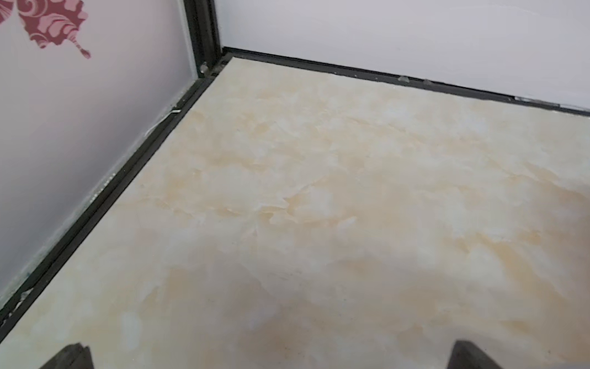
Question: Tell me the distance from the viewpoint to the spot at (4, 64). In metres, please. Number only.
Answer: 0.257

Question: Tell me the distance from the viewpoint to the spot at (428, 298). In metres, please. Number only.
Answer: 0.267

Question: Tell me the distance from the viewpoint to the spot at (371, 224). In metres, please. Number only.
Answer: 0.306

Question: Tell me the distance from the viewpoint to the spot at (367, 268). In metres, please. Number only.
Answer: 0.281

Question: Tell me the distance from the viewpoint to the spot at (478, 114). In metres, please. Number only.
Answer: 0.398

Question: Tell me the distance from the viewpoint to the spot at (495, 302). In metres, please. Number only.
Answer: 0.266

